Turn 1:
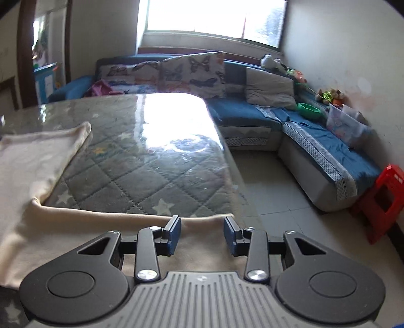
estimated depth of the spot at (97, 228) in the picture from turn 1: 14 cm
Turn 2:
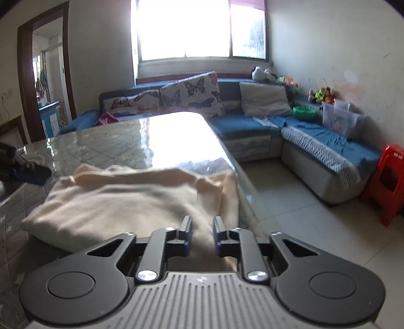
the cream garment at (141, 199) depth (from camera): 21 cm
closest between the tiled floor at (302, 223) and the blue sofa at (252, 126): the tiled floor
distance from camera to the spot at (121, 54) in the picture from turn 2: 162 cm
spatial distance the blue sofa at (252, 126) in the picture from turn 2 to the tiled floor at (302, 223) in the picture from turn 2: 92 cm
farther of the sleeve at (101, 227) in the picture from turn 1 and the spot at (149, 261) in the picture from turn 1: the sleeve at (101, 227) in the picture from turn 1
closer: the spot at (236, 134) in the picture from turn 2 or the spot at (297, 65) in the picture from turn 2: the spot at (236, 134) in the picture from turn 2
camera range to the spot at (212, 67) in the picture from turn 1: 160 cm
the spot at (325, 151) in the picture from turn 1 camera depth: 110 cm
